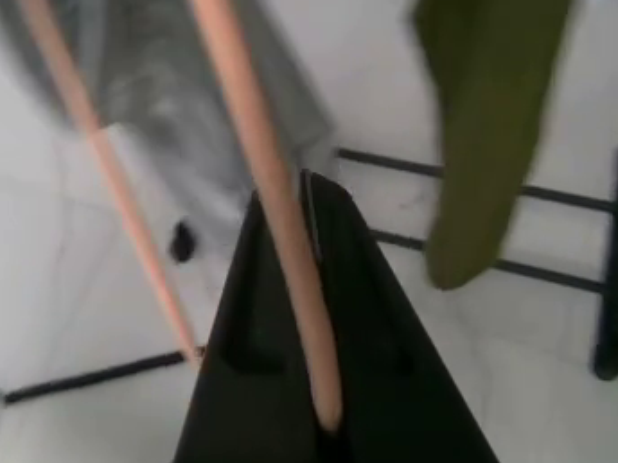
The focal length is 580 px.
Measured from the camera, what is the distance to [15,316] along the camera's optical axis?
1.077m

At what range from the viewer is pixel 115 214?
1157 millimetres

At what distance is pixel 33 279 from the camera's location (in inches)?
43.58

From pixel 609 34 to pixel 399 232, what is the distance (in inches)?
22.84

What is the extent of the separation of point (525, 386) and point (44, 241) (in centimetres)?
92.8

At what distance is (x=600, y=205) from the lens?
103.1 cm

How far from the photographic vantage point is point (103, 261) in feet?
3.639

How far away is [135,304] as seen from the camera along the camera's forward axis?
1071mm

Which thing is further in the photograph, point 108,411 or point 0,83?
point 0,83

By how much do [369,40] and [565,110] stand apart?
1.339 feet

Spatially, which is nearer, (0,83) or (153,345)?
(153,345)

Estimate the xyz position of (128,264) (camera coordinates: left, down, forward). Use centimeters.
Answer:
(35.5, 6.6, 110.4)

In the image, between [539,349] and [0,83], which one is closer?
[539,349]

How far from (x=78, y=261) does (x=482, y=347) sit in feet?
2.503

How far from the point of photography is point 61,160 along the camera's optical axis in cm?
120.9

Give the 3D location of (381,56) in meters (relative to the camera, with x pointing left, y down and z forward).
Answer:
(-0.148, -0.365, 1.215)

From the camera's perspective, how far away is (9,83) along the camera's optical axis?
51.49 inches

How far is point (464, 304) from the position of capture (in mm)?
1016

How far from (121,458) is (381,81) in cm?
86.6

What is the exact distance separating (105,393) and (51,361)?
129 mm

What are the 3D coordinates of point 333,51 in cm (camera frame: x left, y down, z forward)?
(-4.8, -38.4, 123.1)
